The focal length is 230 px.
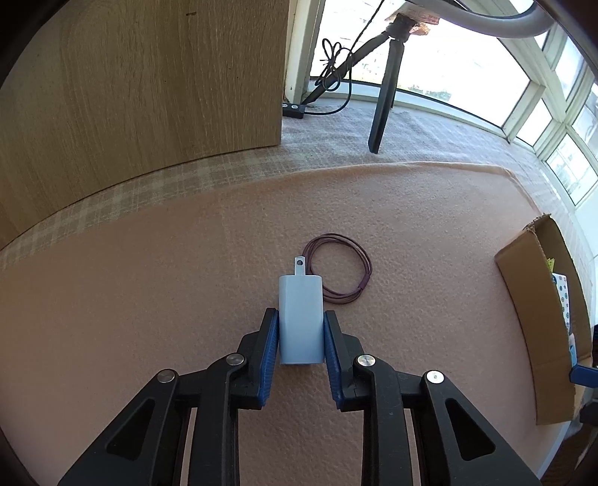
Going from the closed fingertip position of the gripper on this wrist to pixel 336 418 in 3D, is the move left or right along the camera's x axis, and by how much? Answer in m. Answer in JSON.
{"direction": "right", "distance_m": 0.023}

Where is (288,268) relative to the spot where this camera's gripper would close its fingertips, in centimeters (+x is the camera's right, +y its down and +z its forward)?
(-0.8, -2.6, 3.2)

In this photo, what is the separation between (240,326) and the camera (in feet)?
0.453

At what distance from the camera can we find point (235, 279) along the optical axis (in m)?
0.153

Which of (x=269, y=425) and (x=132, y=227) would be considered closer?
(x=269, y=425)

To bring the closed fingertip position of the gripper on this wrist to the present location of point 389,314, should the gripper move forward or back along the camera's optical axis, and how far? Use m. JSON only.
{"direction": "forward", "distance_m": 0.025}

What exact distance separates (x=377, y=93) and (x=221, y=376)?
1.537 feet

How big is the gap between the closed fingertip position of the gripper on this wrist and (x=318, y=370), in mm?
39

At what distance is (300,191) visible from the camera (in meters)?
0.198

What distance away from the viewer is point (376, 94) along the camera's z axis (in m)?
0.335

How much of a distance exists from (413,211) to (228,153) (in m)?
0.198

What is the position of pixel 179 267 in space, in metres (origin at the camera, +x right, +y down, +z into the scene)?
(-0.088, 0.009, 0.150)

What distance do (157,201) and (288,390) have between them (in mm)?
188

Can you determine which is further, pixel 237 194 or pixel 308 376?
pixel 237 194

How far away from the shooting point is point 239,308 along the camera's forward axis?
14.4cm

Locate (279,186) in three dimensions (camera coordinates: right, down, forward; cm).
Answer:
(-1.9, -6.0, 19.7)

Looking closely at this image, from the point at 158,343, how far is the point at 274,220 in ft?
0.414

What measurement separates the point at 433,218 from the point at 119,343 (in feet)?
0.984

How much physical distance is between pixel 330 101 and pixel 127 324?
0.392m

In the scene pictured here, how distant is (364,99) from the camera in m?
0.335

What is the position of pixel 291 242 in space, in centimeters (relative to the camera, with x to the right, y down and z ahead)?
(-0.7, -0.9, 17.2)

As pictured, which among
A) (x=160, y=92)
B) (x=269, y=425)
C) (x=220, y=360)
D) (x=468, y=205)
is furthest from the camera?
(x=468, y=205)

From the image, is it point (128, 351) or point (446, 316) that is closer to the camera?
point (128, 351)

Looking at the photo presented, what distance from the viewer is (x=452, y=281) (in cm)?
17.7

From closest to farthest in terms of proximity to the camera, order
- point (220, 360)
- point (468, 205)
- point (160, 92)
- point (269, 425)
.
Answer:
point (220, 360) → point (269, 425) → point (160, 92) → point (468, 205)

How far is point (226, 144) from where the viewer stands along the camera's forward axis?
0.674 ft

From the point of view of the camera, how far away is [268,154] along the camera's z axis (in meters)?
0.222
